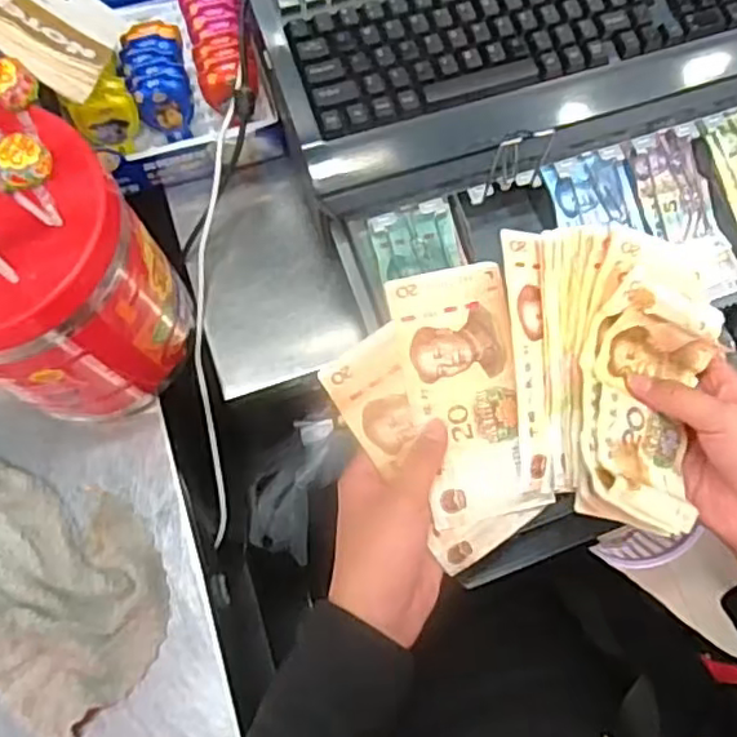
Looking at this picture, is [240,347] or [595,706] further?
[240,347]

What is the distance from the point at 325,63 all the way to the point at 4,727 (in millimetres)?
505

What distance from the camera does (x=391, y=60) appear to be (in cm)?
52.8

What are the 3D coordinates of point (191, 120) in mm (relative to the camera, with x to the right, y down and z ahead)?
(-144, -206, 620)

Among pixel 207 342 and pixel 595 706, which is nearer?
pixel 595 706

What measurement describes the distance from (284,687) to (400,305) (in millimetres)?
205

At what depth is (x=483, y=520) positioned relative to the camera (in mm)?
421

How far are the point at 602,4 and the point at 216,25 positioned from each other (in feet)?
0.996

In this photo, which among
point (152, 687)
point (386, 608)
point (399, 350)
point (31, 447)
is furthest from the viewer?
point (31, 447)

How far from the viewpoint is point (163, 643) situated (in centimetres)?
55.3

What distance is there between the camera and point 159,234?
63.8 cm

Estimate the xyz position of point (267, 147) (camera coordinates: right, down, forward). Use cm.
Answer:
(-8.6, -19.3, 64.7)

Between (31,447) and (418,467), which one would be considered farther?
(31,447)

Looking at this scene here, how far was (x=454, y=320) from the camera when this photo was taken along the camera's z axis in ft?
1.409

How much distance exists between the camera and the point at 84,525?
0.574 metres

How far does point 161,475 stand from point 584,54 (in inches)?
17.78

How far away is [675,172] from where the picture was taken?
0.585 m

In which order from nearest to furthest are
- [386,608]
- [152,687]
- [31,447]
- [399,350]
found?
[386,608] → [399,350] → [152,687] → [31,447]

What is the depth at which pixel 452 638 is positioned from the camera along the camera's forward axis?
506mm

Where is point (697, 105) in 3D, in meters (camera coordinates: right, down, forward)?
(0.275, -0.220, 0.584)

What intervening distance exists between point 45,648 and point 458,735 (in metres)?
0.305

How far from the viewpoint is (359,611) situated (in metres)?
0.372

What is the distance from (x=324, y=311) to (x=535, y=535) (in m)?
0.257
